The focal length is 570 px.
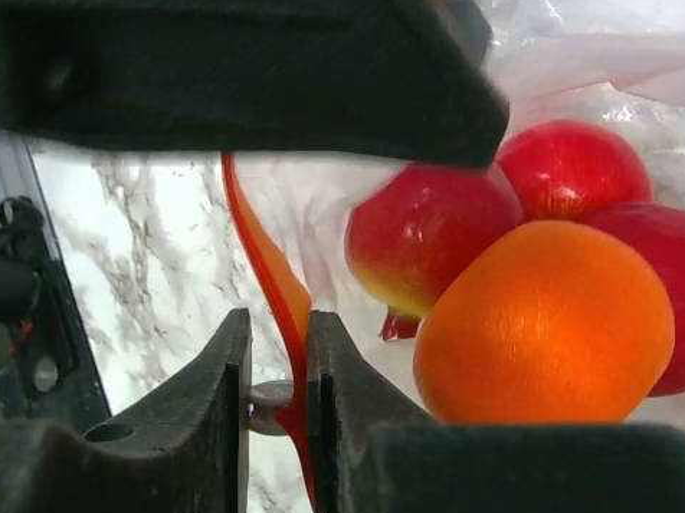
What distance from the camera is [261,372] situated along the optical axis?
396 millimetres

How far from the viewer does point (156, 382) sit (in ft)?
1.443

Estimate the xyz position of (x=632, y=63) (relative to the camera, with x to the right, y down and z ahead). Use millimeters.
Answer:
(161, -107, 320)

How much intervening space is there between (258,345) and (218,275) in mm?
66

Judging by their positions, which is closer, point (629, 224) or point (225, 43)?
point (225, 43)

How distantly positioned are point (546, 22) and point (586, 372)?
0.270 m

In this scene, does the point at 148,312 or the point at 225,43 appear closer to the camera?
the point at 225,43

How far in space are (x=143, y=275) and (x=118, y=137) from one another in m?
0.400

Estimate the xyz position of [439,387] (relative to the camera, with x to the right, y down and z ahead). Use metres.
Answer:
(0.027, 0.037, 0.163)

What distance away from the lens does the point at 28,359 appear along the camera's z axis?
50.6 cm

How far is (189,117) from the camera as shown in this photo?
0.093 meters

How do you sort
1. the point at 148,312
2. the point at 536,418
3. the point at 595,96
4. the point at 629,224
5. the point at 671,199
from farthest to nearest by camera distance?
the point at 148,312, the point at 595,96, the point at 671,199, the point at 629,224, the point at 536,418

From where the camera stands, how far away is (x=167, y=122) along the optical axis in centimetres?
9.2

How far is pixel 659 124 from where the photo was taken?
30.9 cm

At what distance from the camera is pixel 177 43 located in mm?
86

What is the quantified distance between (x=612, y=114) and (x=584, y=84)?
0.024 m

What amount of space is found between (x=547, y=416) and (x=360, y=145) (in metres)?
0.091

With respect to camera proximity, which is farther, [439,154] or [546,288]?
[546,288]

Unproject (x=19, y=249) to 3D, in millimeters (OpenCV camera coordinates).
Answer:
(-317, -7, 535)

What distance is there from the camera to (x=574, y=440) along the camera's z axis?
35 millimetres

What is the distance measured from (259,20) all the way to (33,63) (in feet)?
0.116

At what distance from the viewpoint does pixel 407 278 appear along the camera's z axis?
0.216 metres

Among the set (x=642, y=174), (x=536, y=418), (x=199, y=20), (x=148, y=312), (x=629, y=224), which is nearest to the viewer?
(x=199, y=20)
